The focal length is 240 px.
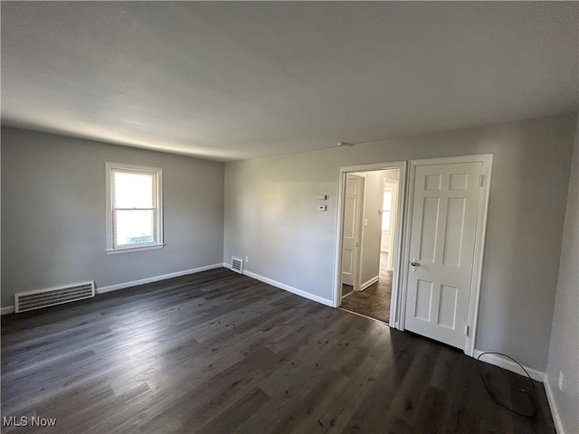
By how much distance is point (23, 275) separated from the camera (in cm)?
342

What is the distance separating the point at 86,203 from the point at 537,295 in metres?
6.00

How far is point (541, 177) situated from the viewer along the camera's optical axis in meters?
2.29

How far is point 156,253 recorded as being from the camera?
4.80 m

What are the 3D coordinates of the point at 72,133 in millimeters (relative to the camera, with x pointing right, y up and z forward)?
(-3094, 1195, 3420)

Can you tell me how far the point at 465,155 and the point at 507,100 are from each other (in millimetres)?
798

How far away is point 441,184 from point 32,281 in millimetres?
5740

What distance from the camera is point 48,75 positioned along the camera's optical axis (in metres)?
1.73

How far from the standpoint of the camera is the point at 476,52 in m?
1.34

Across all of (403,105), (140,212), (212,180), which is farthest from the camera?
(212,180)

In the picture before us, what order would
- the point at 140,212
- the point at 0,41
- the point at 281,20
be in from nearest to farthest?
the point at 281,20 → the point at 0,41 → the point at 140,212

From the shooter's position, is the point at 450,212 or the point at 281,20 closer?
the point at 281,20

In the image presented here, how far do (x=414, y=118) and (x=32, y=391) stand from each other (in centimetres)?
428

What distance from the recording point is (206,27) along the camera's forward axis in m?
1.21

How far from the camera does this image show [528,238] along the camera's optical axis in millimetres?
2355

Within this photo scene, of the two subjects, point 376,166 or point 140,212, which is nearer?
point 376,166

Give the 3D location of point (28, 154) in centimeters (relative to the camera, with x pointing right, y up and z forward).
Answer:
(-366, 88, 336)

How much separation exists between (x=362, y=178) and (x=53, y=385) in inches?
188

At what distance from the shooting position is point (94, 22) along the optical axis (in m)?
1.18

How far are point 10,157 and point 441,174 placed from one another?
5.59 m

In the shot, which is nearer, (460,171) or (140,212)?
(460,171)

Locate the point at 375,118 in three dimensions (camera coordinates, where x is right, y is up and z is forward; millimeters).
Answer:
(895, 1017, 2480)

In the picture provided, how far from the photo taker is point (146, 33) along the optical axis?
4.11 ft
